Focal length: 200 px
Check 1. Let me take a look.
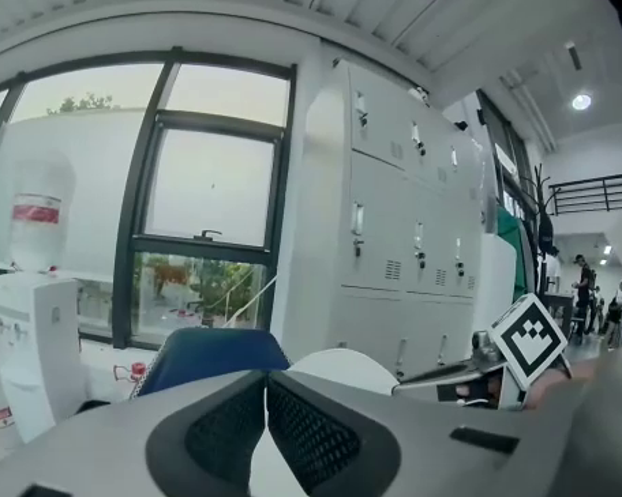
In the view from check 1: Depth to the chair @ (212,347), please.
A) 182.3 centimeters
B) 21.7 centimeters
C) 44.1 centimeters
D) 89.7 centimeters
C
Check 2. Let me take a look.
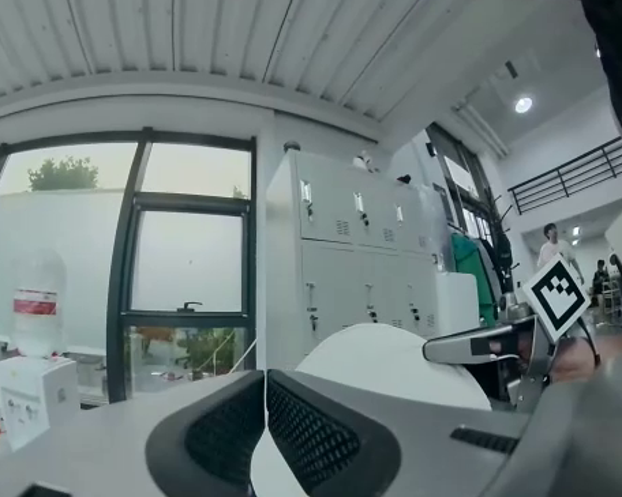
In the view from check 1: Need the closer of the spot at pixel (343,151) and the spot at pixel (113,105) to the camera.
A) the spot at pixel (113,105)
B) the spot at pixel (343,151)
B
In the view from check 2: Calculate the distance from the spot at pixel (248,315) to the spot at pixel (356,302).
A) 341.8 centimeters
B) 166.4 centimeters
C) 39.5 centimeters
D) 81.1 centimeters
D
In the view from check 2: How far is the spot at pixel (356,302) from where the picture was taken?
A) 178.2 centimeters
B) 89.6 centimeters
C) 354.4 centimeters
B
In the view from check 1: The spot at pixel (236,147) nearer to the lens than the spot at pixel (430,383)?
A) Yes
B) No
B
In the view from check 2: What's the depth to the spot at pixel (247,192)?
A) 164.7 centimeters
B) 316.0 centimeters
A
